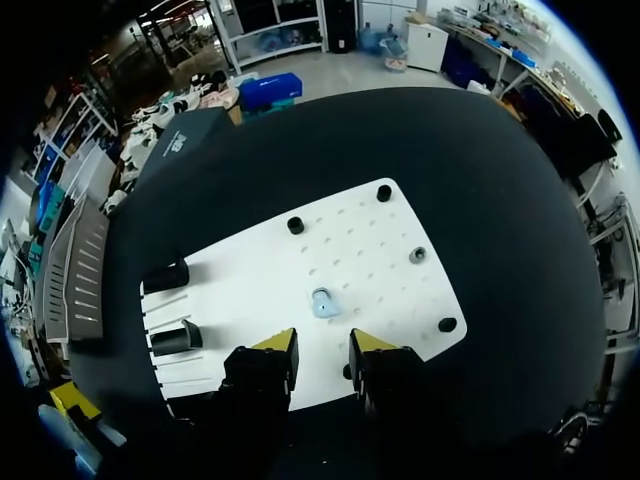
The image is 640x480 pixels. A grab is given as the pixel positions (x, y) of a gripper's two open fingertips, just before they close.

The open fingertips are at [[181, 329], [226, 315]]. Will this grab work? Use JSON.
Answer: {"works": true}

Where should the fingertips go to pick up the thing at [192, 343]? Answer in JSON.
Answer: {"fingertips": [[183, 337], [229, 330]]}

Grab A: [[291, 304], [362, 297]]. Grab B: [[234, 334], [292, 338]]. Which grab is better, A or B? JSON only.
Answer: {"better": "A", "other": "misses"}

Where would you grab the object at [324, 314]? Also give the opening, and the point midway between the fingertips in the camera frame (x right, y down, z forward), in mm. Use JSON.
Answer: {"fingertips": [[302, 306], [353, 305]], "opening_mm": 36, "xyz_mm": [2, 39, 146]}

